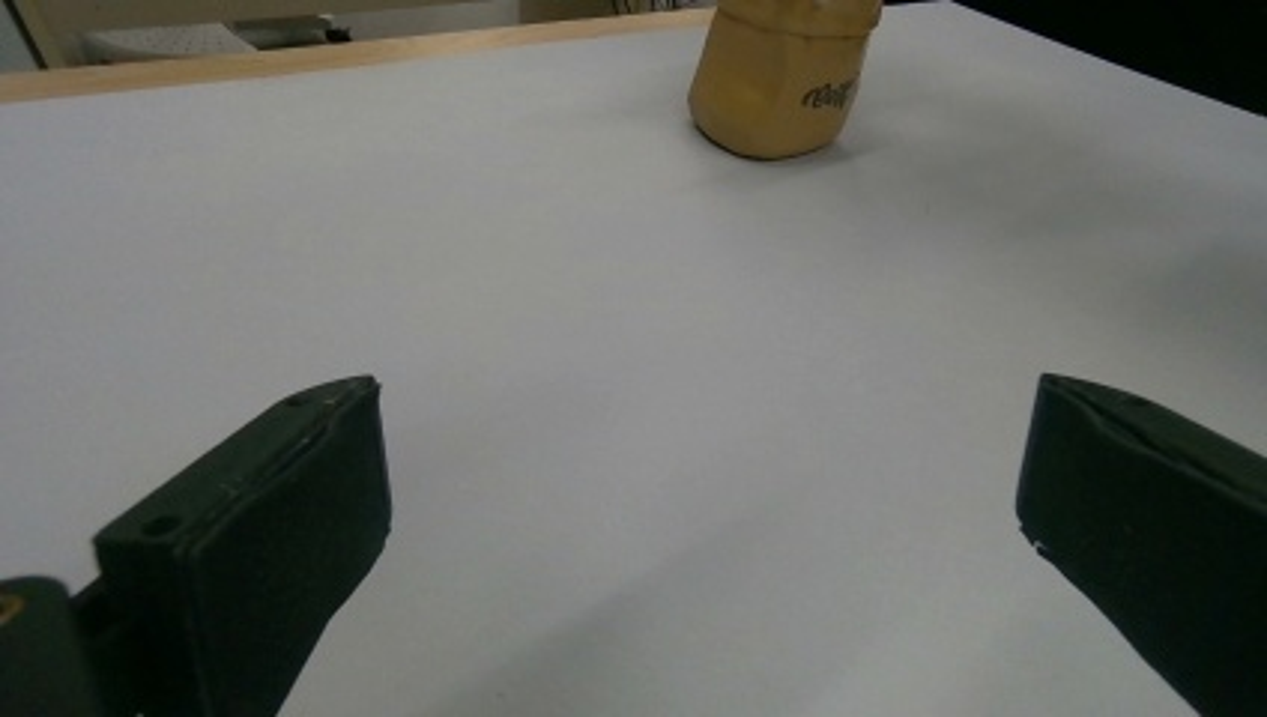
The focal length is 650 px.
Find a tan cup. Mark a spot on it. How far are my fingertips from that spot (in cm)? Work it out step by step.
Where the fingertips would meet: at (689, 401), depth ≈ 11.4 cm
Tan cup: at (784, 46), depth ≈ 28.8 cm
Ahead = object depth - fingertip depth = 28.8 - 11.4 = 17.4 cm
Right of the fingertips ≈ 5.7 cm
Down from the fingertips ≈ -14.7 cm
Straight-line distance = sqrt(ahead^2 + right^2 + down^2) = sqrt(17.4^2 + 5.7^2 + (-14.7)^2) = 23.5 cm
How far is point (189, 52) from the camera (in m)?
1.522
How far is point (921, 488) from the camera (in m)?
0.185
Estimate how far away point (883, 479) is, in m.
0.186
